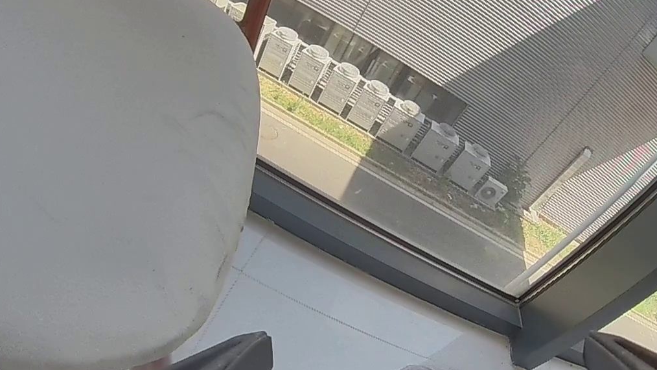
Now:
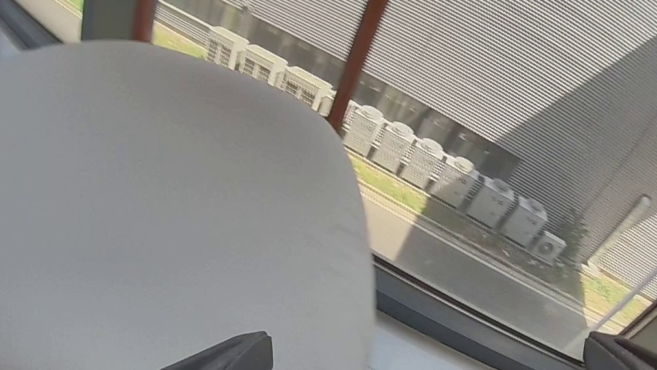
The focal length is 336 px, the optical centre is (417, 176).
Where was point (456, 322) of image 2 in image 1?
[398, 265]
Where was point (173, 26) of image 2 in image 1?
out of view
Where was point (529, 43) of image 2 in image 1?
out of view
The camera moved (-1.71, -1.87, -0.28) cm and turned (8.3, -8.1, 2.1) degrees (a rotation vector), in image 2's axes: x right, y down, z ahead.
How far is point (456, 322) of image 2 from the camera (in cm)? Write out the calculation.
Same point in image 1: (398, 265)
Lens distortion: too large to triangulate
Depth ≈ 71.4 cm
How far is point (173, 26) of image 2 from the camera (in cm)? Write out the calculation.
Same point in image 1: out of view, so can't triangulate
Depth ≈ 67.3 cm
